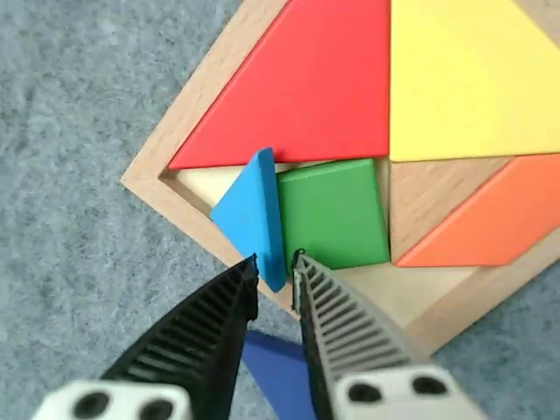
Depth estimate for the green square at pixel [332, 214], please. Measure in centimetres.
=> ~12.4 centimetres
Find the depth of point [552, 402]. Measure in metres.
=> ~0.150 metres
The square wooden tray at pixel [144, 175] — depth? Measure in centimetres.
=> ~12.8 centimetres
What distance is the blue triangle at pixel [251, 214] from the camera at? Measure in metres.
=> ~0.120 metres
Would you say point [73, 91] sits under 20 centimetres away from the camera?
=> Yes
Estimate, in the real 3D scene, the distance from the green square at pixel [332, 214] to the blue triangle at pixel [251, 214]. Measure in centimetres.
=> ~2.6 centimetres
